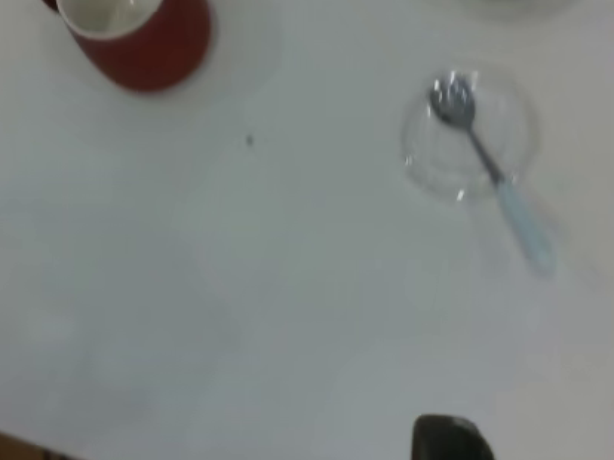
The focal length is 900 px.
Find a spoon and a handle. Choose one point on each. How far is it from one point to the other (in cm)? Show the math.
Spoon: pixel (450, 92), depth ≈ 59.1 cm
Handle: pixel (525, 226), depth ≈ 56.1 cm
Offset across the image ≈ 9.6 cm
Depth offset = 59.1 - 56.1 = 3.0 cm
Total distance = sqrt(offset across the image^2 + depth offset^2) = sqrt(9.6^2 + 3.0^2) = 10.1 cm
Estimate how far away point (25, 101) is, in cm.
67.3
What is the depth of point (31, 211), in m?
0.652
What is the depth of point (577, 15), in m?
0.581
